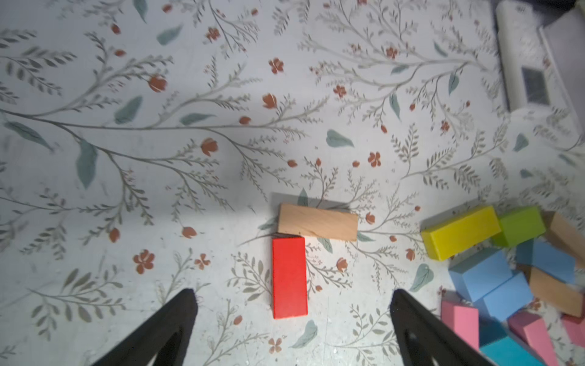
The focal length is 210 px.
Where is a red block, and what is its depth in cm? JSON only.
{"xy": [289, 277], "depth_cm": 17.5}
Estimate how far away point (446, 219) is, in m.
0.231
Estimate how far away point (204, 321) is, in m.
0.170
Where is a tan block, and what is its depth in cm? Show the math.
Location: (317, 226)
Edge pixels: (278, 217), (357, 229)
Size in pixels = √((357 - 278)² + (229 - 217)²) = 80 px
Real size ≈ 7.6 cm
Distance = focal length × real size / size in pixels = 210 × 7.6 / 80 = 19.9 cm
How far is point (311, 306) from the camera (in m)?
0.188
